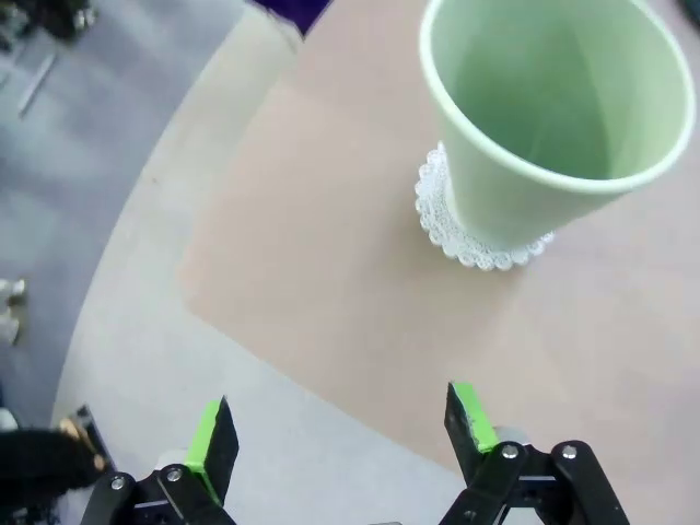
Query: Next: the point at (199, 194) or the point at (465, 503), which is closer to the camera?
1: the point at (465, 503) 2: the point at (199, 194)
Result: 1
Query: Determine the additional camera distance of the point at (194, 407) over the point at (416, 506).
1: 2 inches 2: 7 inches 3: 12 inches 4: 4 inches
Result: 2
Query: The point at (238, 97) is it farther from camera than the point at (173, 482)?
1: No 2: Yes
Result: 2
